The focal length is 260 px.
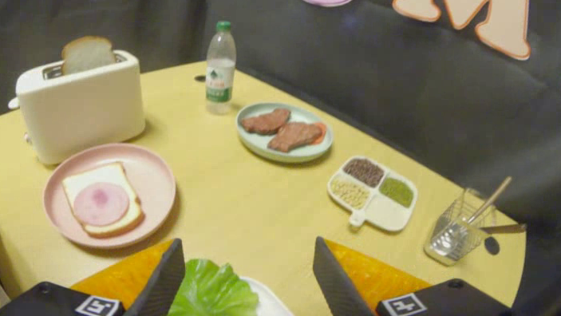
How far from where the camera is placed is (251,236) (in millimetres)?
350

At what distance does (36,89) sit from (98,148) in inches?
6.23

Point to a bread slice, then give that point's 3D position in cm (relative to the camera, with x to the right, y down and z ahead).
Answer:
[87,53], at (-31.5, -19.4, 30.9)

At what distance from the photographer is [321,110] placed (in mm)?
768

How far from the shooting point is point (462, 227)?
1.038 ft

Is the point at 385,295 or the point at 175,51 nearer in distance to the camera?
the point at 385,295

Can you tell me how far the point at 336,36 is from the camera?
0.616 meters

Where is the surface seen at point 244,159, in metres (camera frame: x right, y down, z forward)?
(-0.066, 0.003, 0.482)

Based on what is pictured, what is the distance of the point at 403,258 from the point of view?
1.155 feet

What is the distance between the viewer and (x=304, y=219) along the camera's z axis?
15.46 inches

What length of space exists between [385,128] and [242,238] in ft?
1.659

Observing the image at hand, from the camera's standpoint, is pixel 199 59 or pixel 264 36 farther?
pixel 199 59

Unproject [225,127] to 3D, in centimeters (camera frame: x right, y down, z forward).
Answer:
(-11.9, -7.6, 55.6)

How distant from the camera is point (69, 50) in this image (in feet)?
0.948

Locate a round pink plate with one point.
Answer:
[154,175]

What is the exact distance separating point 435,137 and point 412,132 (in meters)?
0.065

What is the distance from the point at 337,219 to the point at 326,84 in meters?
0.477

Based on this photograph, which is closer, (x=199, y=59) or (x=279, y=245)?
(x=279, y=245)

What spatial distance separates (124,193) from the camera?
12.43 inches
